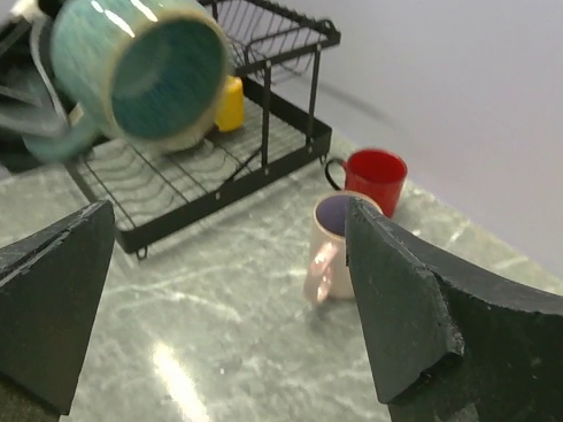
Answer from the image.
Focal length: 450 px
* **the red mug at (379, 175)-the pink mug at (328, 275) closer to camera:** The pink mug.
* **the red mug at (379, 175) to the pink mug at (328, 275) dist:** 23.3 cm.
